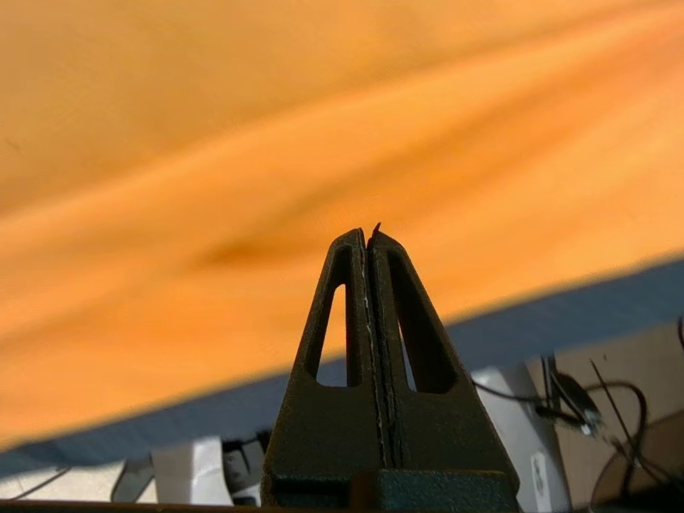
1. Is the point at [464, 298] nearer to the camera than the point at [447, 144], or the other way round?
the point at [447, 144]
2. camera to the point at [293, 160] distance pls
approx. 0.135 metres
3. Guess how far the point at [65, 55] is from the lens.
approx. 0.116 metres
